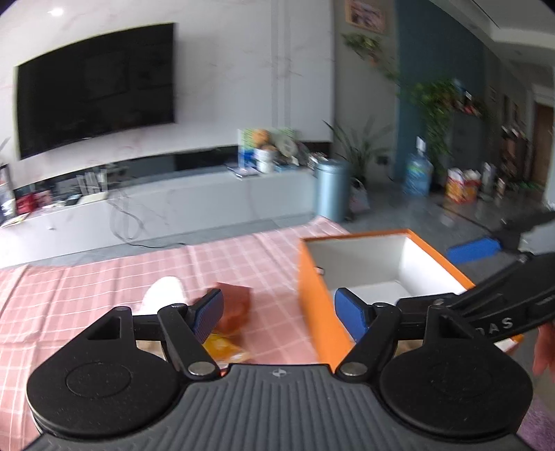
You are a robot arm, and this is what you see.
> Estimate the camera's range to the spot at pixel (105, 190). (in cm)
about 140.5 centimetres
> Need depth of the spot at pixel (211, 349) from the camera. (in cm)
about 29.1 centimetres
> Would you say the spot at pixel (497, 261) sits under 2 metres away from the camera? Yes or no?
yes
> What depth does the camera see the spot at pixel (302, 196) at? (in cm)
about 179.0 centimetres
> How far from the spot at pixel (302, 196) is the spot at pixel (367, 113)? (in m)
about 1.009 metres
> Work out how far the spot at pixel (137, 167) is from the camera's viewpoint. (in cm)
about 152.5 centimetres
